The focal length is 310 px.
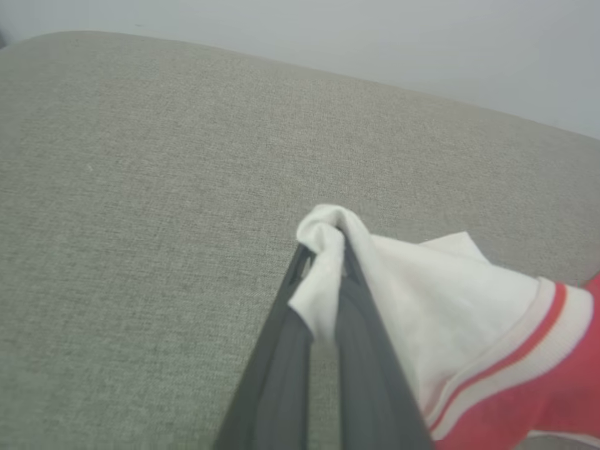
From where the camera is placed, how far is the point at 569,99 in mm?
538

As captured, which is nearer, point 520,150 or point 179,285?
point 179,285

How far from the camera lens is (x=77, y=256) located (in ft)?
0.551

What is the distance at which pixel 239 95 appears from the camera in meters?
0.289

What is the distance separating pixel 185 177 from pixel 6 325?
0.375 ft

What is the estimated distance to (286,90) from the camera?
31.0cm

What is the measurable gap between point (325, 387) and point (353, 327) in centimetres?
9.3

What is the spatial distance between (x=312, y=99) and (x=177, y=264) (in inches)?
8.36

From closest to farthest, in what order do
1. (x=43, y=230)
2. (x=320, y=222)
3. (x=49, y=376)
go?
(x=320, y=222) < (x=49, y=376) < (x=43, y=230)

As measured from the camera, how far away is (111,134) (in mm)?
229

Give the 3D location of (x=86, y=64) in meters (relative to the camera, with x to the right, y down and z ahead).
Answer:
(-0.204, -0.154, 0.302)

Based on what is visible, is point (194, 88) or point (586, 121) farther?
point (586, 121)

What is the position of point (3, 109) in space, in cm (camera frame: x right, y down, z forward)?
(-22.4, -8.7, 24.0)

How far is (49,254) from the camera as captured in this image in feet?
0.547

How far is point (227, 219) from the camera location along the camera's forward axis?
0.625ft

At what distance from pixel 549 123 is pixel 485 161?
1.612 feet

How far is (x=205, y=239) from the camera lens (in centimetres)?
18.1
